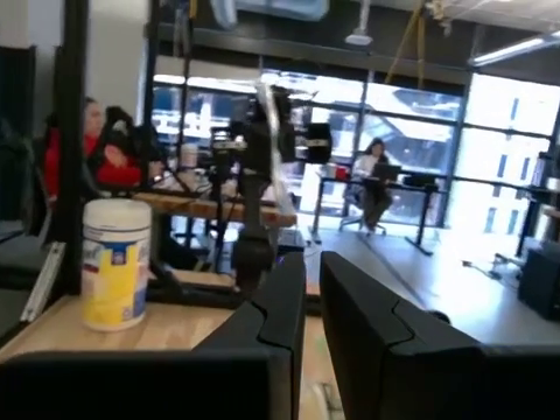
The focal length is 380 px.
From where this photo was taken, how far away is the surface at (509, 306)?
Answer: Estimated at 116.8 inches.
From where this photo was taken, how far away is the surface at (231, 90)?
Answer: Estimated at 178.9 inches.
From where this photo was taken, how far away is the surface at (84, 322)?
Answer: Estimated at 25.5 inches.
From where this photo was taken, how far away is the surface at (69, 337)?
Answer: Estimated at 23.9 inches.
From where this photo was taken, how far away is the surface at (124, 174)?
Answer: Estimated at 76.9 inches.
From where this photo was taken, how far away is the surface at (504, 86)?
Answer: Estimated at 180.9 inches.
